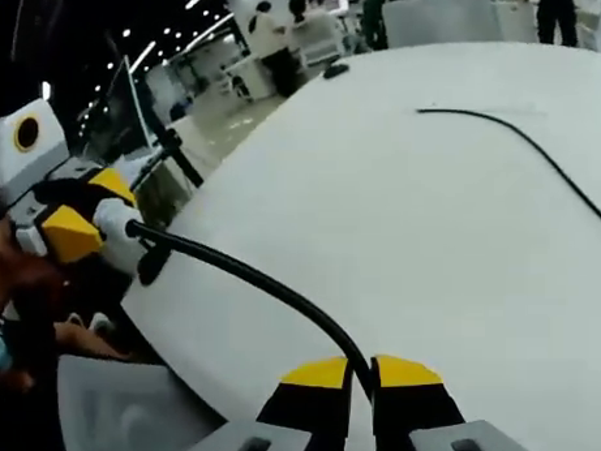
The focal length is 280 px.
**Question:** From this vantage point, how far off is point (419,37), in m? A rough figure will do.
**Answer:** 0.84 metres.

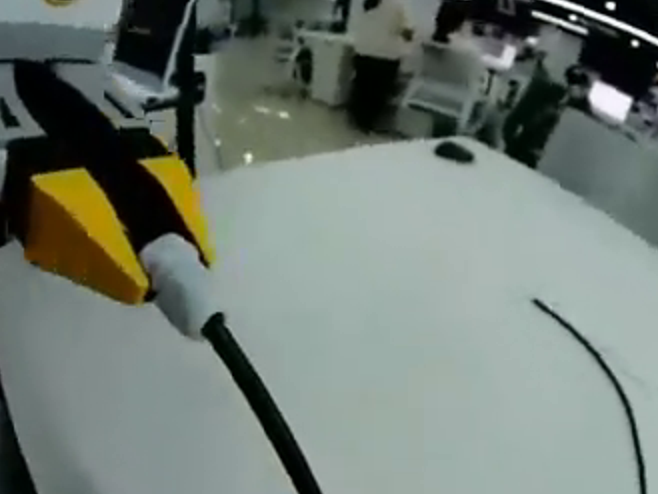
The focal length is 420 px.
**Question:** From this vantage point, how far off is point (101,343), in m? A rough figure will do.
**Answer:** 0.35 metres.

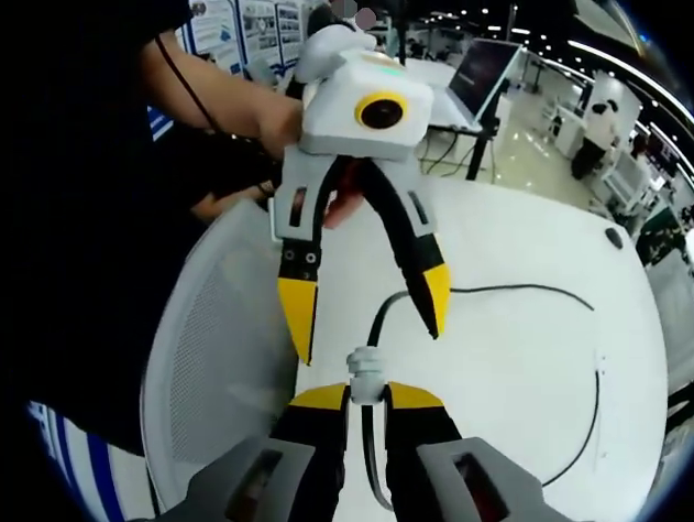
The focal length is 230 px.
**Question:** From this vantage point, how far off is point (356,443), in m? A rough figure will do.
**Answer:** 0.24 metres.

